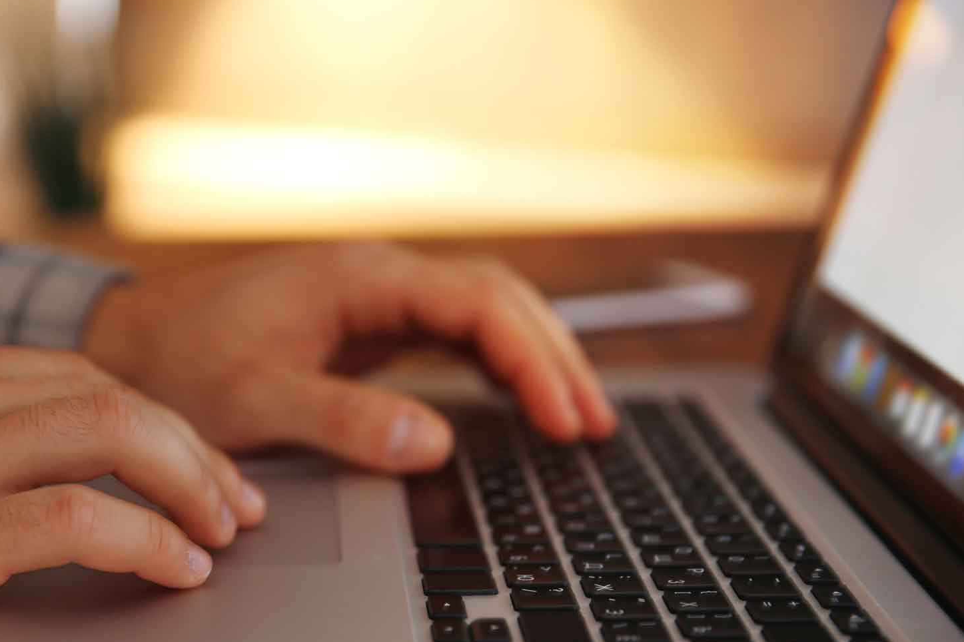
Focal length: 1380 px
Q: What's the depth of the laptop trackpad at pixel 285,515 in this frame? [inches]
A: 14.7 inches
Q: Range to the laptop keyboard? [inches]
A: 13.6 inches
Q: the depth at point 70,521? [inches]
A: 12.5 inches
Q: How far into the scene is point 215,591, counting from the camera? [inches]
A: 13.1 inches
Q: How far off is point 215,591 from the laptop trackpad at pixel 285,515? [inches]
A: 1.9 inches
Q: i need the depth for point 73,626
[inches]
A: 12.5 inches
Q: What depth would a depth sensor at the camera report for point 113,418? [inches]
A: 13.2 inches
